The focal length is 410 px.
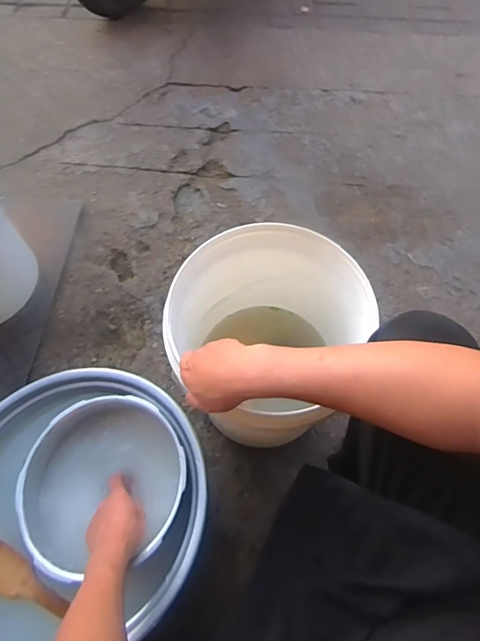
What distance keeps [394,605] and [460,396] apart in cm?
24.6

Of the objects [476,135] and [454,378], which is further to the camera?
[476,135]

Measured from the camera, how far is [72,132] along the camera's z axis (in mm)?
1247

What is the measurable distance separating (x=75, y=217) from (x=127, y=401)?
23.24 inches

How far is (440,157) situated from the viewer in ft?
3.937

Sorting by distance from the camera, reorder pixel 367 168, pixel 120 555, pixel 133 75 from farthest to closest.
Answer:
pixel 133 75 > pixel 367 168 > pixel 120 555

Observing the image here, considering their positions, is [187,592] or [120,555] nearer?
[120,555]

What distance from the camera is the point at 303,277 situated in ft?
2.425

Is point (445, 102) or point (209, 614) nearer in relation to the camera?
point (209, 614)

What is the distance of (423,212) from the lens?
3.721ft

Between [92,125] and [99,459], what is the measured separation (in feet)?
3.262

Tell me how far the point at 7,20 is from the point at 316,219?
1368mm

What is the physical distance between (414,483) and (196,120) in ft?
3.896

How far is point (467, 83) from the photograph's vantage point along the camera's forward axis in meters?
1.353

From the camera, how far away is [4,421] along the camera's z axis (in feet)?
2.488

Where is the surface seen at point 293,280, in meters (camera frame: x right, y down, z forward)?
(0.100, -0.076, 0.761)

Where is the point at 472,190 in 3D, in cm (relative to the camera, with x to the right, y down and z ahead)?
(69.1, -38.7, 116.3)

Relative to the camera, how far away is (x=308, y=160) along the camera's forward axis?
119.0cm

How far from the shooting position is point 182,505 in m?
0.682

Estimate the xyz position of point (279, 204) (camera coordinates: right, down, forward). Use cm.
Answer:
(11.4, -33.3, 115.1)

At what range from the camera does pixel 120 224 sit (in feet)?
3.618

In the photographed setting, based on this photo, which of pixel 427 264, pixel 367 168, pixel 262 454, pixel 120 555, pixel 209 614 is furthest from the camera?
pixel 367 168

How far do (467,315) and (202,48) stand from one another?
1.268 m
